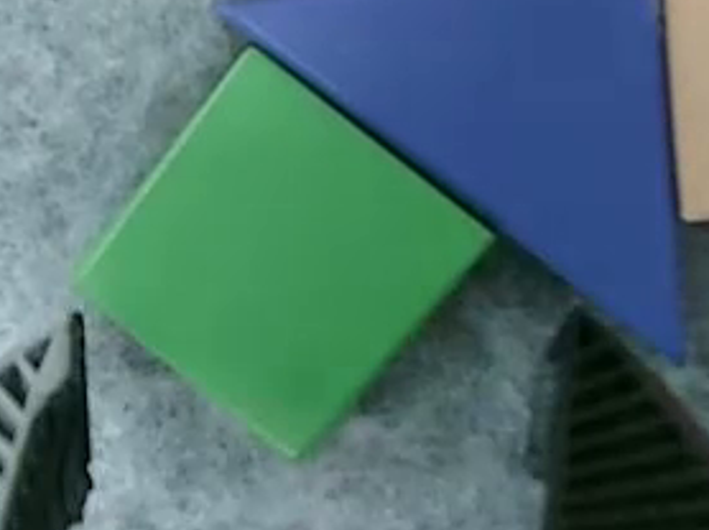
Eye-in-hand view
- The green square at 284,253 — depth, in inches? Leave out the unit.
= 5.2
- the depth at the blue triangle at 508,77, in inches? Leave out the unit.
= 5.1
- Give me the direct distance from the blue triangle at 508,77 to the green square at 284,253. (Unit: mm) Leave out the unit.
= 32
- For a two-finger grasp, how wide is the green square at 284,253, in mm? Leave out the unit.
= 35
